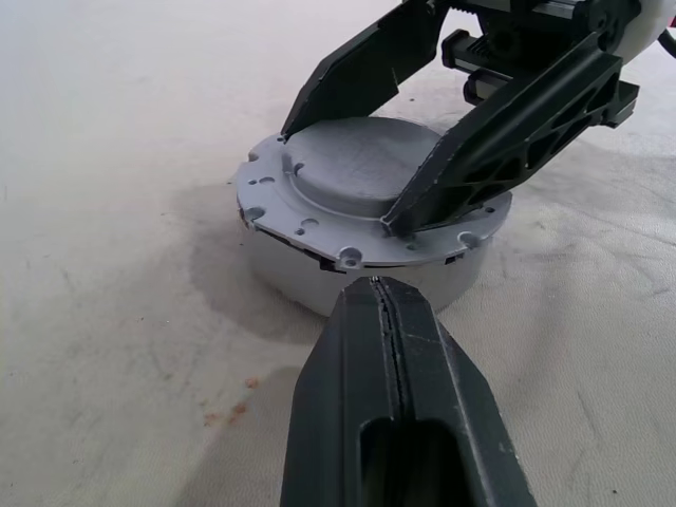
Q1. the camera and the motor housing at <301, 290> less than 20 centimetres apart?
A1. Yep

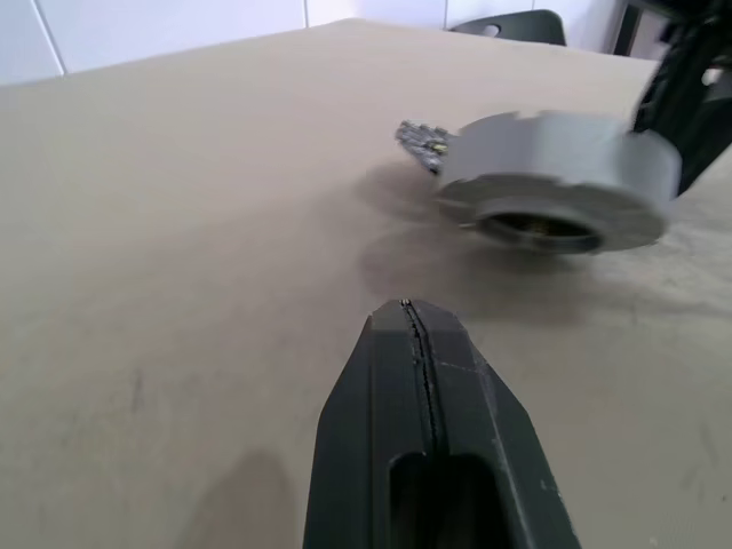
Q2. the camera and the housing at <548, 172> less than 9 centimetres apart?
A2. Nope

